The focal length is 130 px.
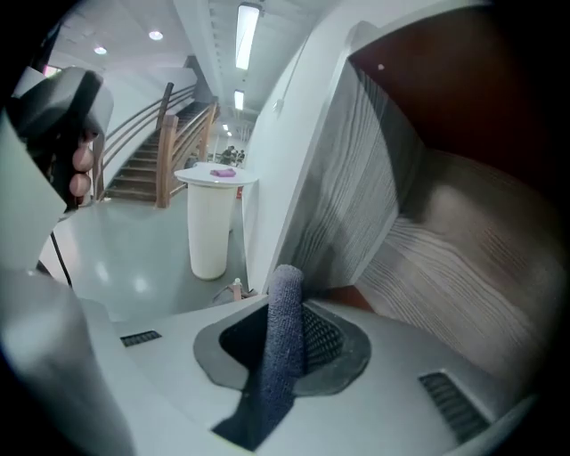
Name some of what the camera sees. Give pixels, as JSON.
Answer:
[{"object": "dark cloth", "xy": [280, 357]}]

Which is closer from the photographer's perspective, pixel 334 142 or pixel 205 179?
pixel 334 142

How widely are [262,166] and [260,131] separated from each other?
1.141 m

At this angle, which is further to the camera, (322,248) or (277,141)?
(277,141)

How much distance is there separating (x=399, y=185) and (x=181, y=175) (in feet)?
2.691

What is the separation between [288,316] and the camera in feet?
0.267

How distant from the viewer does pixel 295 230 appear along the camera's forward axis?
9.8 centimetres

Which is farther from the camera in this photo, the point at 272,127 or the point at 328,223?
the point at 272,127

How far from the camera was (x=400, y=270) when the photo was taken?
12.1 centimetres

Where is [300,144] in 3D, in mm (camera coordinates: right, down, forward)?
(51, -292, 419)

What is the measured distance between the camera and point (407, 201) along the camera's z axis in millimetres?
120

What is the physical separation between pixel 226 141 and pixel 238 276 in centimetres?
575.8

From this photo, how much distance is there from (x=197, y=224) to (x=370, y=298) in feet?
2.805

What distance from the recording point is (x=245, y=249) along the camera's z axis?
1.329 metres

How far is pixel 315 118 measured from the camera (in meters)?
0.338

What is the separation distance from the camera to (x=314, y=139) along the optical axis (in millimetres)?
73

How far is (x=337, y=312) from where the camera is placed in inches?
2.91

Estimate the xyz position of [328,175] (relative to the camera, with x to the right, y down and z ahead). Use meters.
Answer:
(0.028, -0.035, 0.083)
